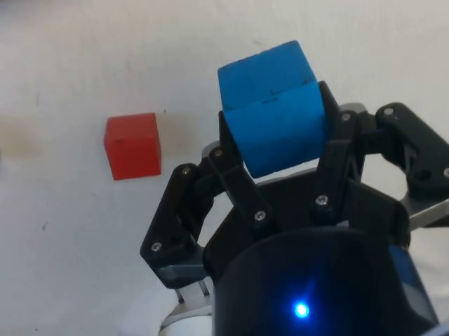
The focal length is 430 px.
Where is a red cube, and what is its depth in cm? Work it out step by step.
Location: (131, 136)
Edges: (128, 115), (136, 177)
Span in pixels = √((136 - 128)² + (177 - 115)²) = 63 px
True span ≈ 6.6 cm
Distance = focal length × true span / span in pixels = 430 × 6.6 / 63 = 45.0 cm
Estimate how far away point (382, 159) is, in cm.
53.1
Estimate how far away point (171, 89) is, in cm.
44.1
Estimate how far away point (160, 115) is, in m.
0.457
